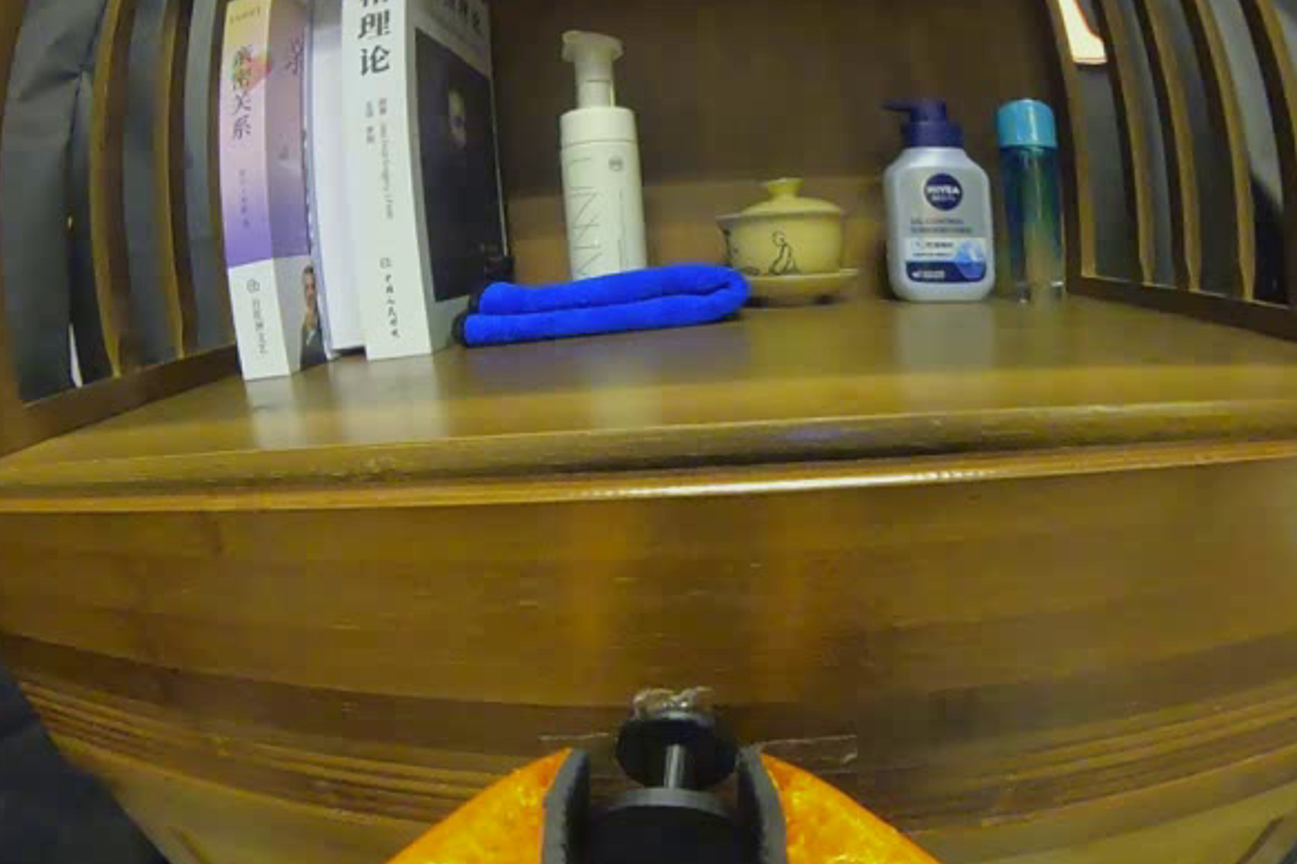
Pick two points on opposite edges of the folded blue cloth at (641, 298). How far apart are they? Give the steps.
True span ~ 13.4 cm
Endpoints: (466, 317), (748, 288)
Span in pixels = sqrt((748 - 466)**2 + (317 - 288)**2) = 283 px
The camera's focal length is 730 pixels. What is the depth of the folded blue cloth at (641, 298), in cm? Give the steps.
Depth = focal length * true span / span in pixels = 730 * 13.4 / 283 = 34.6 cm
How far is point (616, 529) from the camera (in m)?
0.150
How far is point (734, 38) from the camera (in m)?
0.413
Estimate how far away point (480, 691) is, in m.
0.168
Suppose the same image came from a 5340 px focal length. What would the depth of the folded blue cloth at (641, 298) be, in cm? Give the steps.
Depth = focal length * true span / span in pixels = 5340 * 13.4 / 283 = 252.8 cm
